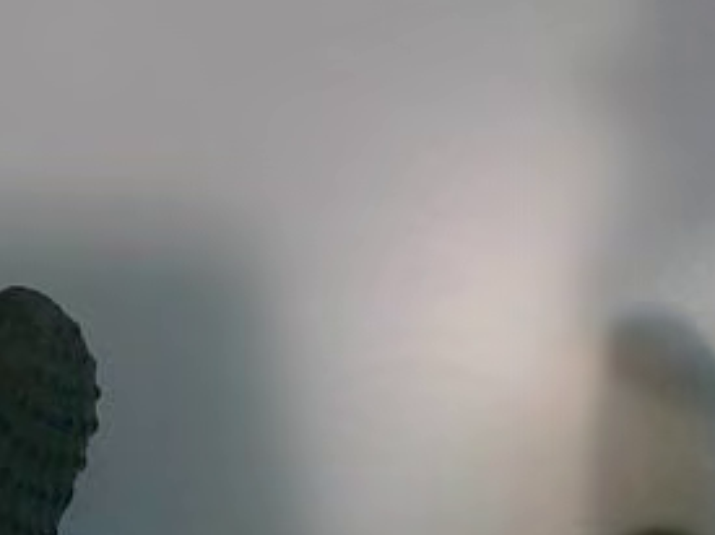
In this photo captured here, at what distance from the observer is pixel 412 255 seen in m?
0.123

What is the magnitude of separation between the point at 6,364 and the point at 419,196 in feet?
0.205

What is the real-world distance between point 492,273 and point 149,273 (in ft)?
0.130

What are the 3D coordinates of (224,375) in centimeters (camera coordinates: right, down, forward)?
(-1.4, 1.1, 10.9)

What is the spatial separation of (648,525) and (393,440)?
27mm

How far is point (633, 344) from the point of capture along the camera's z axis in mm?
122

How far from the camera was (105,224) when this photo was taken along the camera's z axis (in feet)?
0.381

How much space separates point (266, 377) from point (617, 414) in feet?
0.127

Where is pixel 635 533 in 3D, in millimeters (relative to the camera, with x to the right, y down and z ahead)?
(28, 27, 108)

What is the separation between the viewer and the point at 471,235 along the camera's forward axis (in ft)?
0.414

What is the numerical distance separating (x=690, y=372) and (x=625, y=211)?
0.92 inches

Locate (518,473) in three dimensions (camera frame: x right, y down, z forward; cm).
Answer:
(1.7, 2.1, 11.0)

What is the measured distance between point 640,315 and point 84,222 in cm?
6.5

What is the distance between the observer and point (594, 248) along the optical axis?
12.9cm

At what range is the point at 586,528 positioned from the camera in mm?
107

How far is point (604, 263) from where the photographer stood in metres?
0.128

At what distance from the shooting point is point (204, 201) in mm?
121

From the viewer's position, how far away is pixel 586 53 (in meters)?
0.151
